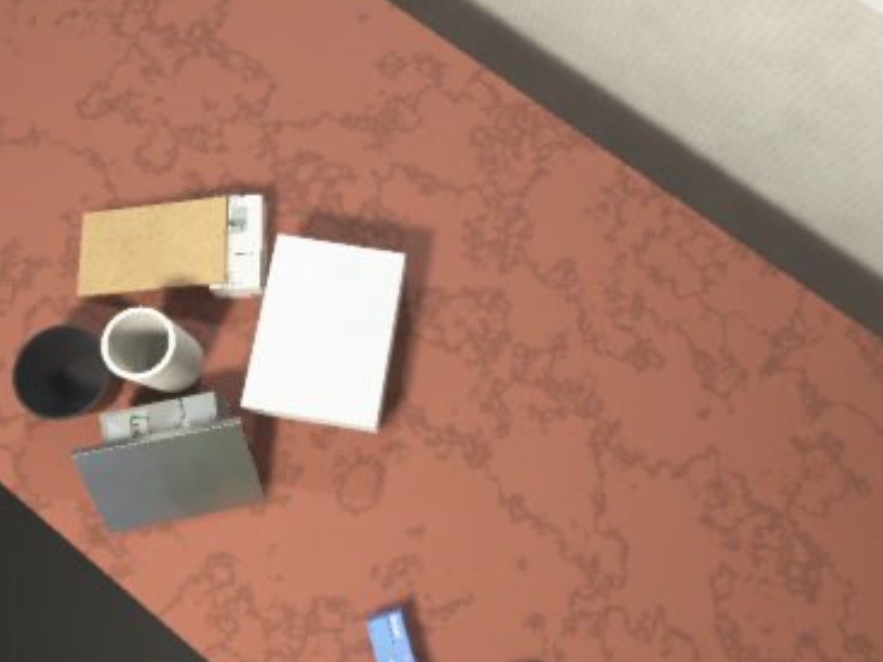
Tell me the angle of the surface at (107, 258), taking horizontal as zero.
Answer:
15°.
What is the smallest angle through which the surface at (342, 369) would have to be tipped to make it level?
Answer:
0°.
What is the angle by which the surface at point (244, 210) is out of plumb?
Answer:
90°.
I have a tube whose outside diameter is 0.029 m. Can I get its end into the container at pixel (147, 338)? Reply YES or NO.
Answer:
YES.
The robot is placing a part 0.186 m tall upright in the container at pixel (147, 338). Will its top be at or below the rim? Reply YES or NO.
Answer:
NO.
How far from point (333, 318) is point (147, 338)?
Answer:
0.196 m.
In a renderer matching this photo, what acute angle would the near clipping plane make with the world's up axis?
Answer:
79°.
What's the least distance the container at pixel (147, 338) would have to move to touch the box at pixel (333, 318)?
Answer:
0.062 m.
